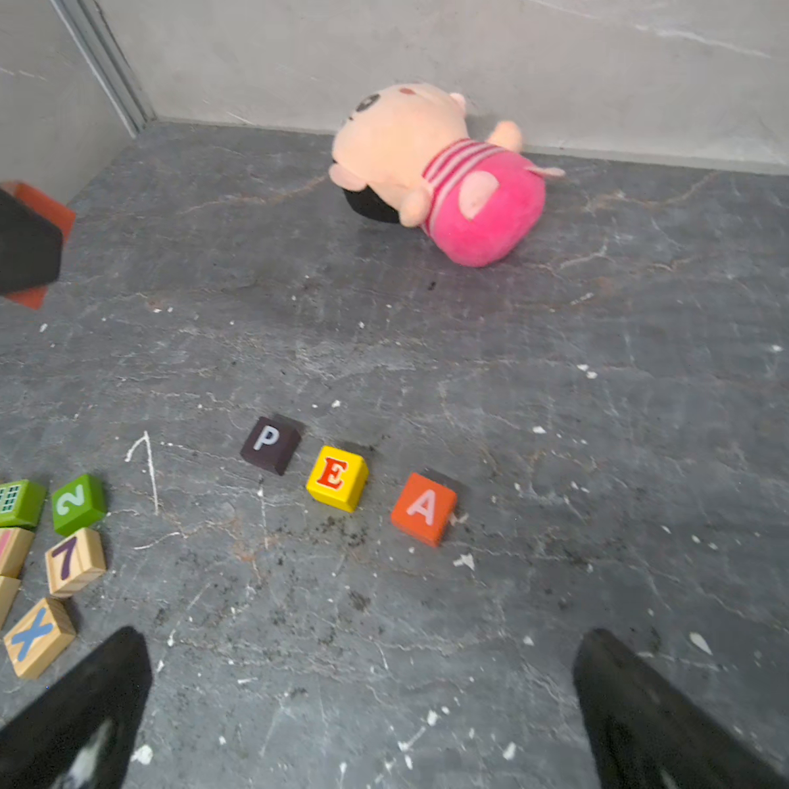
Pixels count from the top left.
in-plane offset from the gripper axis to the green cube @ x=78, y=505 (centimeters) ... 20.2 left, 11.3 down
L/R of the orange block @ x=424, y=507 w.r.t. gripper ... right
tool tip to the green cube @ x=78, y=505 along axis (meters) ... 0.178
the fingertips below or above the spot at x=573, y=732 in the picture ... above
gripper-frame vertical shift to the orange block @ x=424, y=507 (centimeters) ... 8.0 down
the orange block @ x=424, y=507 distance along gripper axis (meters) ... 0.138
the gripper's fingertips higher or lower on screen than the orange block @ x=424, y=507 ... lower
